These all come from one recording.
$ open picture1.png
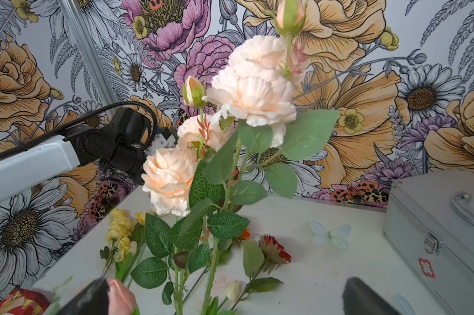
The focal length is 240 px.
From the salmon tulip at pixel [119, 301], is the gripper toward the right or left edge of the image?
Right.
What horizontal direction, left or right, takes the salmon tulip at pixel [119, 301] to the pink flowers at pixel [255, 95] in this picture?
Right.
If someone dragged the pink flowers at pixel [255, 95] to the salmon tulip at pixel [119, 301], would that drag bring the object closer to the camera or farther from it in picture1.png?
Farther.
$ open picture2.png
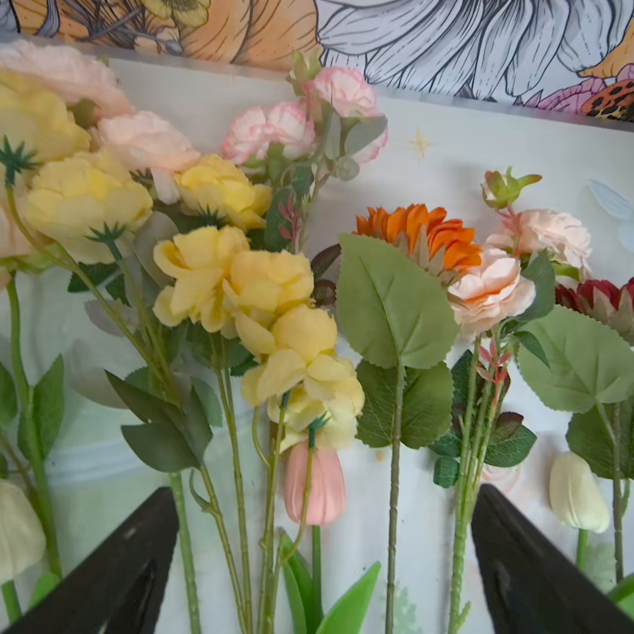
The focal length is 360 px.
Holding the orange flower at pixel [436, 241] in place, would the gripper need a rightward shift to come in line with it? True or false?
True.
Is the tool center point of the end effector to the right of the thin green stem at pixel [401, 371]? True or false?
False.
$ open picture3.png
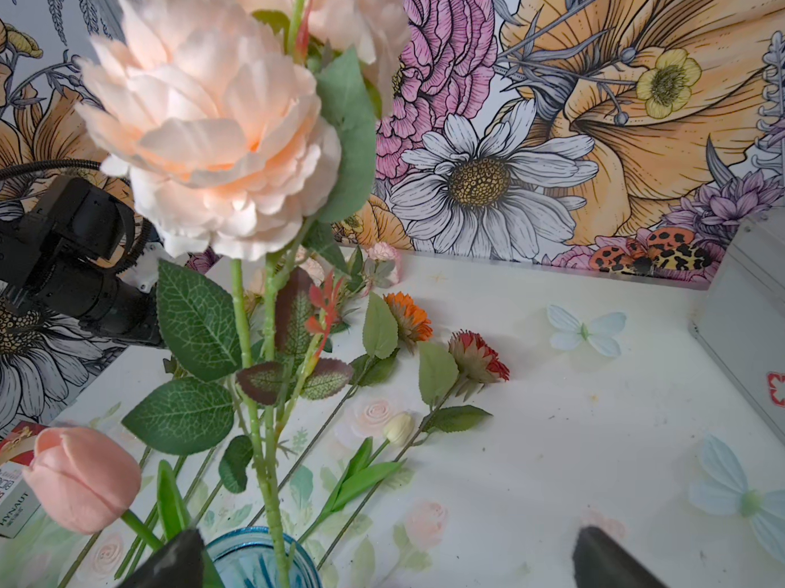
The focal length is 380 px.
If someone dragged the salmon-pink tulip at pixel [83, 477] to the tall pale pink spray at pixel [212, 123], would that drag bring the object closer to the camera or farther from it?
Closer.
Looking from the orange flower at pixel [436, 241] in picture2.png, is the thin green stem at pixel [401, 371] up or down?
Down.
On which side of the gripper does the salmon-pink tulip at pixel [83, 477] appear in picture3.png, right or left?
Left.
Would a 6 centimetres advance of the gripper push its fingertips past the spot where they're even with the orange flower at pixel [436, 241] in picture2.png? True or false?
False.
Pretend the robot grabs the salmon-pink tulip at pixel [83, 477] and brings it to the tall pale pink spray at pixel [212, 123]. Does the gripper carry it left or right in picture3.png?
Right.
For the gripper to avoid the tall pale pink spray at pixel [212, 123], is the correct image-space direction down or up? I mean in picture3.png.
Down.
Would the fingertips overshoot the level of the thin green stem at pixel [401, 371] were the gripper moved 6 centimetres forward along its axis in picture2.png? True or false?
False.
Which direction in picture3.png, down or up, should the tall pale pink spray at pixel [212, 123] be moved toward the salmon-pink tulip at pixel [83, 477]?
Down.
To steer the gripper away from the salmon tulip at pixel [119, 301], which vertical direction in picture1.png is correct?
Up.
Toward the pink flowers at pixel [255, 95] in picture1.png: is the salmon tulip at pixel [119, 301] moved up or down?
Up.
